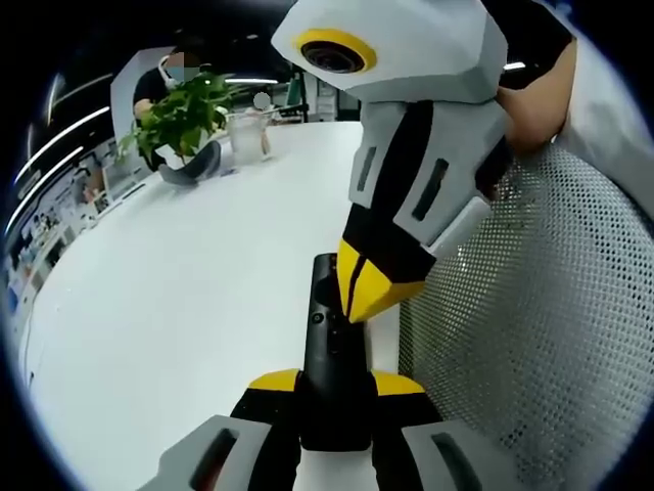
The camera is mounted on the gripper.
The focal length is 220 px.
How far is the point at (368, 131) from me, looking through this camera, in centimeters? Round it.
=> 10 cm
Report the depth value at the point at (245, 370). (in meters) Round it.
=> 0.12 m
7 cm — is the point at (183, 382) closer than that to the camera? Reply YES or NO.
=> NO
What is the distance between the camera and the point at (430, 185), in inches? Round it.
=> 3 in
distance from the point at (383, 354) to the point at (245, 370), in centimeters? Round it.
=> 9 cm
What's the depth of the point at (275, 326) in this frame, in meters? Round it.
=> 0.15 m
